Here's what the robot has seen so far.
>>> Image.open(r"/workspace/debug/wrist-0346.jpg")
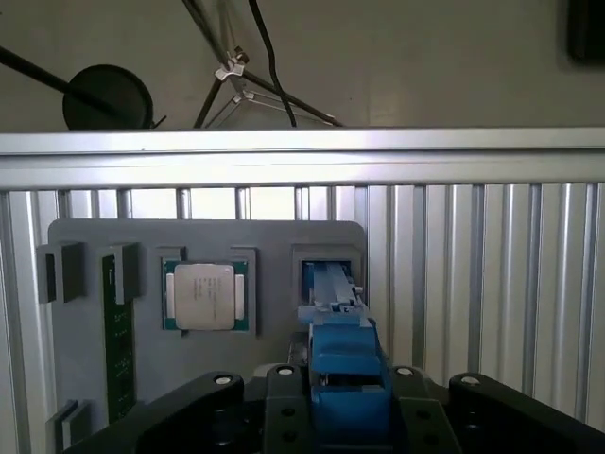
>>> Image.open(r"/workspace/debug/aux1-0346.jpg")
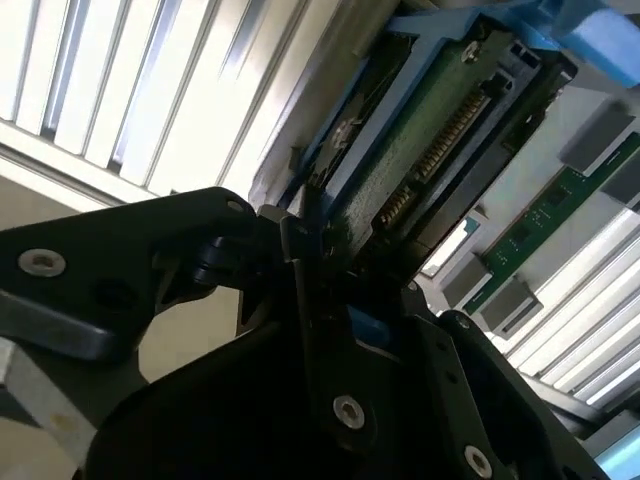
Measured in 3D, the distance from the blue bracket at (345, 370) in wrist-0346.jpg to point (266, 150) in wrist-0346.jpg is 16.9 centimetres.
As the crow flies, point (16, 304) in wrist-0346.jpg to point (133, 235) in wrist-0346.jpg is 9.5 centimetres.
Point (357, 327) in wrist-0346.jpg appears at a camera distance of 12.3 centimetres.
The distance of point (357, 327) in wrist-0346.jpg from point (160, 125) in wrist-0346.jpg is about 104.2 centimetres.
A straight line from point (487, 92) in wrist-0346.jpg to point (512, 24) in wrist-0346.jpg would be 21.3 centimetres long.
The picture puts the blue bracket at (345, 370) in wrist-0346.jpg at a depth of 10.9 centimetres.
